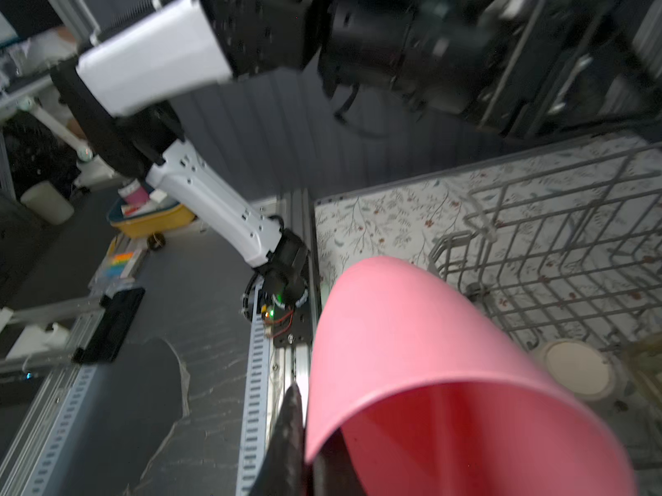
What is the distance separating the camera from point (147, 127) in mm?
318

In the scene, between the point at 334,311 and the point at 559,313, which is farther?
the point at 559,313

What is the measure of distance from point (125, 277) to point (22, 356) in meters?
0.242

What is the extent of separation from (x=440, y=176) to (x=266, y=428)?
0.615 meters

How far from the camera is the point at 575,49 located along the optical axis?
14.9 centimetres

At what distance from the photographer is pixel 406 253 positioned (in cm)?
56.6

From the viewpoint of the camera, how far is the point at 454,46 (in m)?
0.169

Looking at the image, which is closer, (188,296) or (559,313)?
(559,313)

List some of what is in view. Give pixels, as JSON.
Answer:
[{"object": "pink cup", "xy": [420, 343]}]

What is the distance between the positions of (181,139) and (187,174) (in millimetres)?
44

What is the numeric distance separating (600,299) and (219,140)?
0.763 metres

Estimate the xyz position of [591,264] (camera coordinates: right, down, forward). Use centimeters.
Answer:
(42.3, 2.5, 48.8)

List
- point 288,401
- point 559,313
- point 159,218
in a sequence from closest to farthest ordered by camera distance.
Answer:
1. point 288,401
2. point 559,313
3. point 159,218

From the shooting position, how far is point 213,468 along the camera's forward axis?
397mm

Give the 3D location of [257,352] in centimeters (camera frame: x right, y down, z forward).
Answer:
(-13.5, 17.5, 49.2)

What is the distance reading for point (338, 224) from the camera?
650mm

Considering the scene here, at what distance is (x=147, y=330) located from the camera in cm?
56.1

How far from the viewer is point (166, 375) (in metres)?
0.495
